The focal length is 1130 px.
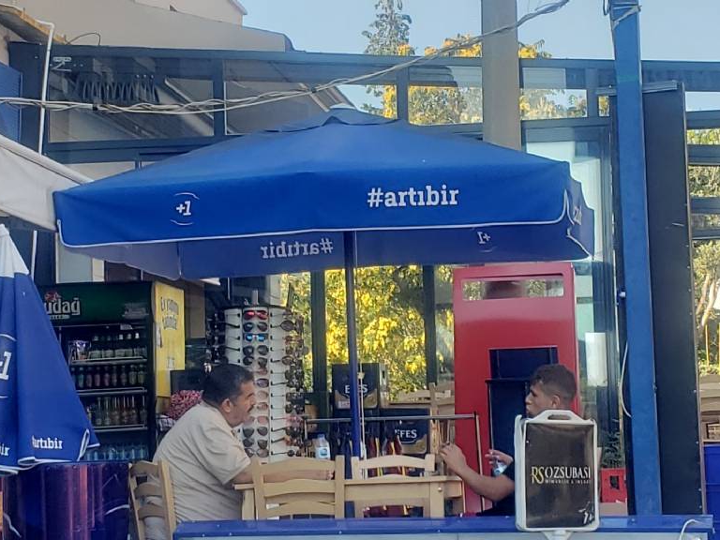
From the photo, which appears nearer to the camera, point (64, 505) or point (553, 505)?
point (553, 505)

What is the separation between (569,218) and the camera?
15.6 ft

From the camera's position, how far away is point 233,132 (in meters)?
10.5

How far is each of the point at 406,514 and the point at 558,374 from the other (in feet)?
4.80

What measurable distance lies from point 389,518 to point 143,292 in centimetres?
459

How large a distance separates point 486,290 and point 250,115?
384cm

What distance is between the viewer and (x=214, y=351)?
979 cm

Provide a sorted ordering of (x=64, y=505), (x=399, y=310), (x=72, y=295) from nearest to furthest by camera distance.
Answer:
1. (x=64, y=505)
2. (x=72, y=295)
3. (x=399, y=310)

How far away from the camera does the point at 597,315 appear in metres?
9.74

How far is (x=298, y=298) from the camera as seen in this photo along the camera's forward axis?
11.0 meters

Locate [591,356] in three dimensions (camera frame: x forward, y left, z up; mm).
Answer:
(9742, -1994, -748)

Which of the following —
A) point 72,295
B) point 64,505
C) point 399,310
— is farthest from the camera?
point 399,310

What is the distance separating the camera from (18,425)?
180 inches

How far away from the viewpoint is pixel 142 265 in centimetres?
634

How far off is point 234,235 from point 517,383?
3215 millimetres

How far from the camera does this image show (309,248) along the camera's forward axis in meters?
6.72

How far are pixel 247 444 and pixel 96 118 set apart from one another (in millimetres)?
3185

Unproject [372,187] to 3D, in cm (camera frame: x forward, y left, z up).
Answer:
(453, -5, 33)

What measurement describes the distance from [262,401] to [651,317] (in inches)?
211

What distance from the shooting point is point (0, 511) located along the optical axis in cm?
614

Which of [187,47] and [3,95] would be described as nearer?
[3,95]

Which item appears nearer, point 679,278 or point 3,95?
point 679,278

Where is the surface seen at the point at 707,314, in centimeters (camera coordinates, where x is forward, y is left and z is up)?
(1748, -538, -69)
